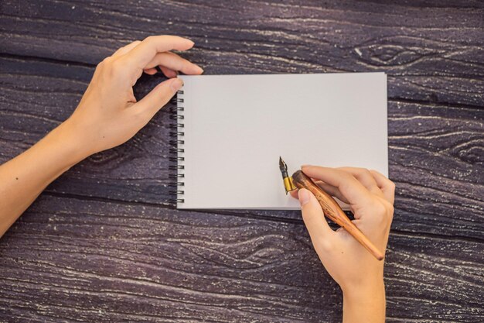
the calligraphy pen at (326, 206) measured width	1.8 cm
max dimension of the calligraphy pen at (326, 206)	15.6 cm
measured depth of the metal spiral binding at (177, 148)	92.5 cm
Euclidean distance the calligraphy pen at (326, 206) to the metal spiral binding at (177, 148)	19.6 cm
